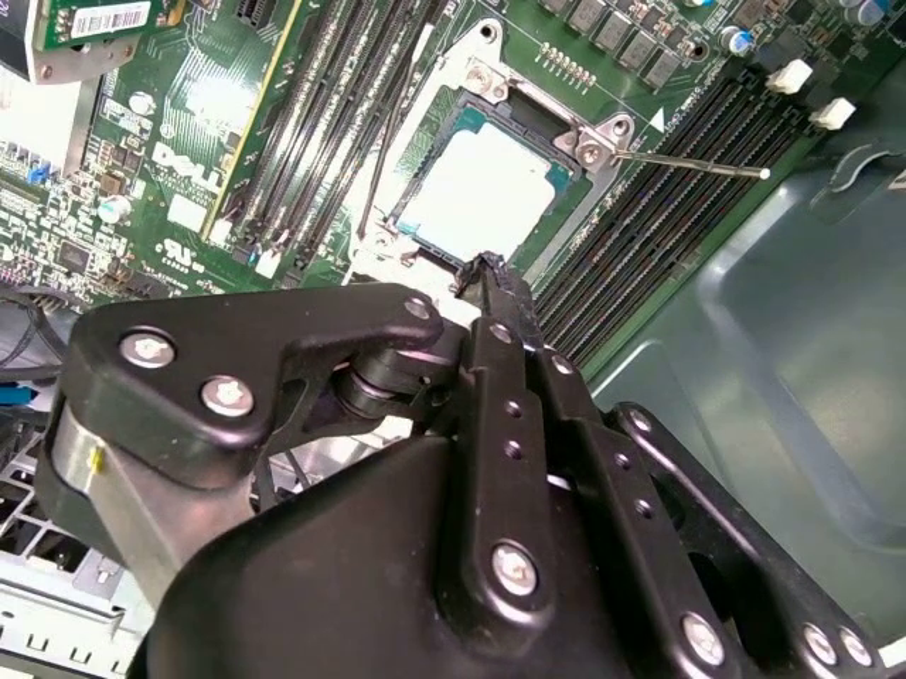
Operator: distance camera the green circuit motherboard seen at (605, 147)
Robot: ~7.8 inches.
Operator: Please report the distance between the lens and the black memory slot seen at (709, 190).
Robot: ~8.2 inches.
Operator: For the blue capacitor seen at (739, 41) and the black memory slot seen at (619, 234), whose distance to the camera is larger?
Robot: The black memory slot.
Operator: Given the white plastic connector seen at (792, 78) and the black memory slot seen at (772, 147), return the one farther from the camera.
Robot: The black memory slot.
